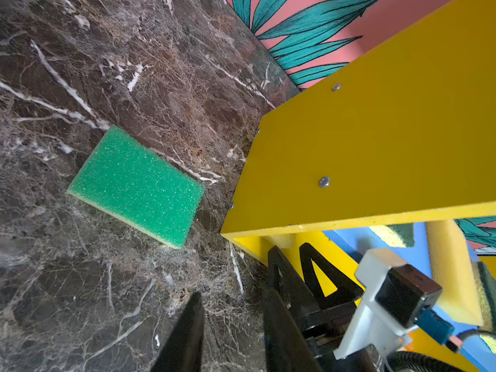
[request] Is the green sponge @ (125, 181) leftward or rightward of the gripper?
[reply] left
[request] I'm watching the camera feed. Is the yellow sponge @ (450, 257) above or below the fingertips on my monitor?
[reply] above
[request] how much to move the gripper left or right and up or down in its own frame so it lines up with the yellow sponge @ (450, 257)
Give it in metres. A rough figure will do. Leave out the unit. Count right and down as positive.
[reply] [0.27, 0.14]
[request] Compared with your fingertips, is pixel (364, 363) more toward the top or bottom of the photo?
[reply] bottom
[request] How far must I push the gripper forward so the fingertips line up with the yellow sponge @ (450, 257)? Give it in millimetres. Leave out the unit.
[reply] 155
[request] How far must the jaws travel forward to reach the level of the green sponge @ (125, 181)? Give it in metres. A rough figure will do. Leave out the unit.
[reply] 0.13
